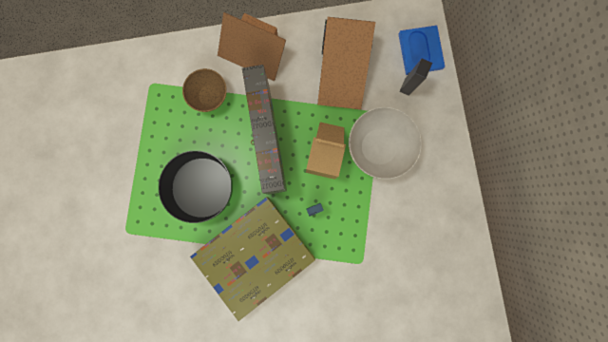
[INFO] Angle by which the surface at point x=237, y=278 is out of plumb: 90 deg
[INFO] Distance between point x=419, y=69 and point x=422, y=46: 14cm
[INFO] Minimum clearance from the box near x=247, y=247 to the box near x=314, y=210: 4cm
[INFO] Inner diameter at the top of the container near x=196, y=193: 13cm
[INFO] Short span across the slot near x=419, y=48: 4cm
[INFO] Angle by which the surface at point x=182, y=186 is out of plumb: 90 deg
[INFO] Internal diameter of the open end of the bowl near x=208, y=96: 8cm
